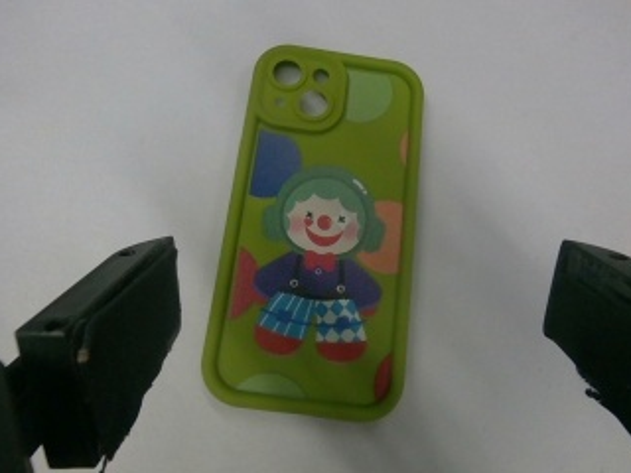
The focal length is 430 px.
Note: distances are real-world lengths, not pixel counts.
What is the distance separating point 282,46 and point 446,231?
10.7cm

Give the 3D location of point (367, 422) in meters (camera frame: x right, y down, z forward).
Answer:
(0.020, 0.072, 0.165)

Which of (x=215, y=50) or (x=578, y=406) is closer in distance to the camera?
(x=578, y=406)

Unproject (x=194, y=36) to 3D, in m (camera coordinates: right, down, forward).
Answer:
(-0.056, -0.093, 0.199)

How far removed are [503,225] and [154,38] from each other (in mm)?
180

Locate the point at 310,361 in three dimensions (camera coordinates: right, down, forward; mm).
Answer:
(-2, 46, 159)

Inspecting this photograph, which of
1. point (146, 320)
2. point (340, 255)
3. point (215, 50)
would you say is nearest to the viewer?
point (146, 320)

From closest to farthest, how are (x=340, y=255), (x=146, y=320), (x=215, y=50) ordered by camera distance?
(x=146, y=320)
(x=340, y=255)
(x=215, y=50)

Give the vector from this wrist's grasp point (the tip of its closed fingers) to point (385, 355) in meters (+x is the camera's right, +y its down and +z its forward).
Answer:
(0.016, 0.038, 0.048)

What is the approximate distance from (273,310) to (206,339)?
27mm

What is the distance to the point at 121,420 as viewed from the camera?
0.064 metres

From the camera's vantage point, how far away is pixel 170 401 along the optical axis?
163mm

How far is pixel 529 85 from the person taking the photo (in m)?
0.203

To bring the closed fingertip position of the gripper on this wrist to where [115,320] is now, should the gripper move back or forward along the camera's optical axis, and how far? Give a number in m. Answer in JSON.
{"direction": "back", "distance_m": 0.050}

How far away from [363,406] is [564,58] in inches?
7.49

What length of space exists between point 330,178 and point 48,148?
122 mm

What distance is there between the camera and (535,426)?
0.167 m

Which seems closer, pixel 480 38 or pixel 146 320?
pixel 146 320

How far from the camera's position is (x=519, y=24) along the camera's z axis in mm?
211

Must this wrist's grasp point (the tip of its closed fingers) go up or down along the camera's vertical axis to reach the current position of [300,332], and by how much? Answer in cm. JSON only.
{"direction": "down", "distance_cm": 3.0}

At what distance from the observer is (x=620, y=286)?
0.239 feet

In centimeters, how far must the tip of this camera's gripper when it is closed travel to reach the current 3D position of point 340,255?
5.6

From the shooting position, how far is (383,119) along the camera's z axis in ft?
0.599

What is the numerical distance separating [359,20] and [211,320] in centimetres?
15.5

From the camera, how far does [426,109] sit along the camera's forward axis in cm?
19.7

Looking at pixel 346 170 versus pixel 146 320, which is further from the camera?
pixel 346 170

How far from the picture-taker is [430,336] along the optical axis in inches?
6.82
